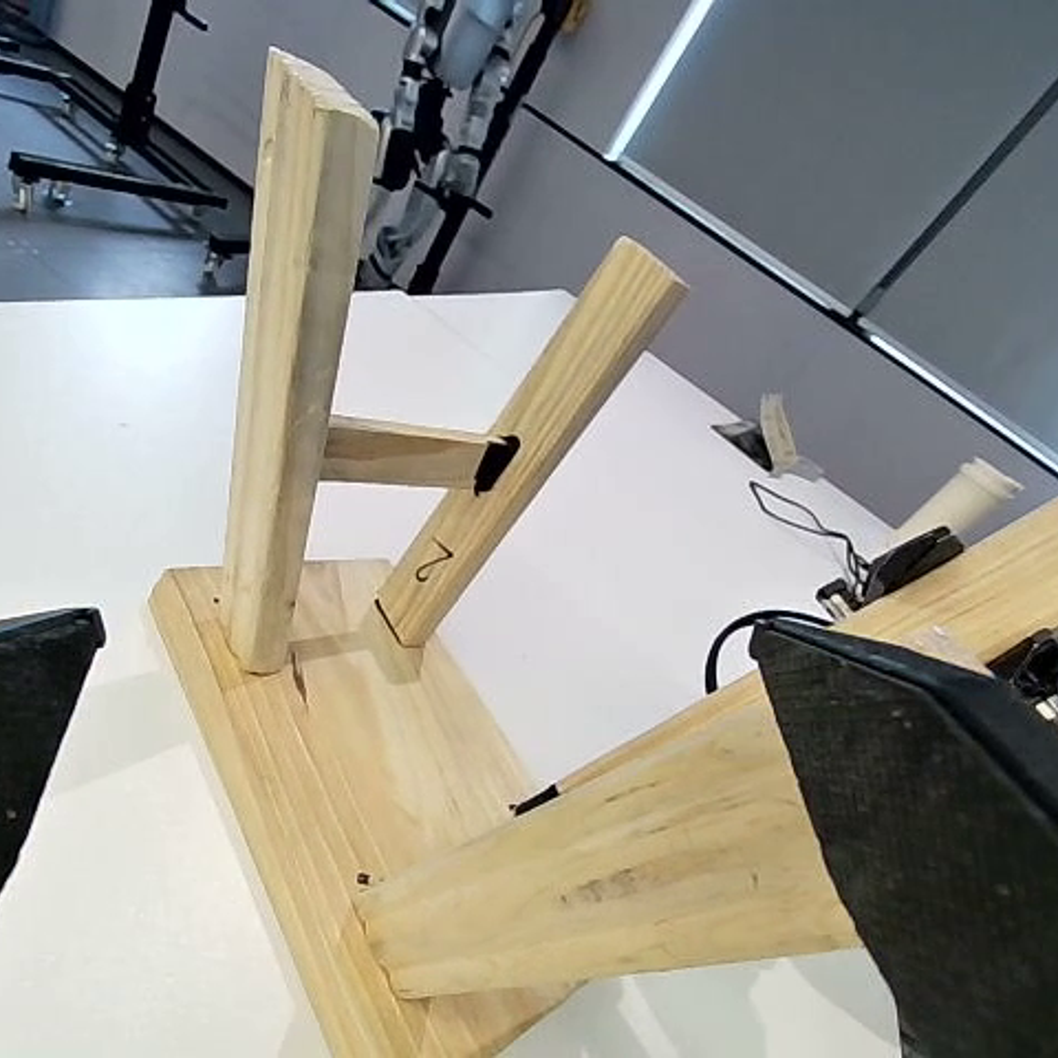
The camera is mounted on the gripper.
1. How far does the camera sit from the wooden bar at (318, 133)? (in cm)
That's 16.0 centimetres.
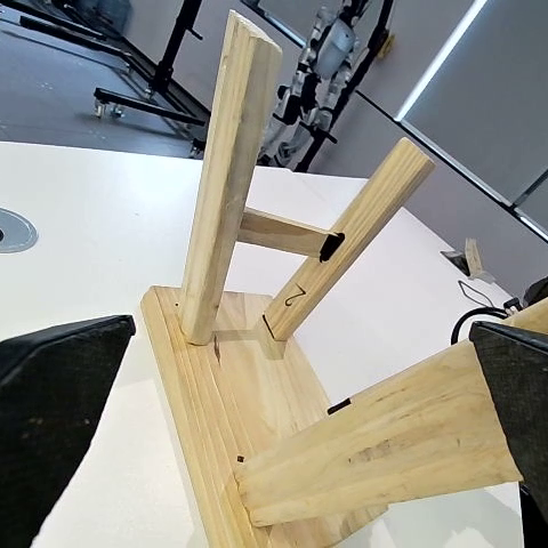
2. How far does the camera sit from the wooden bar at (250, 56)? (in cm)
That's 16.3 centimetres.
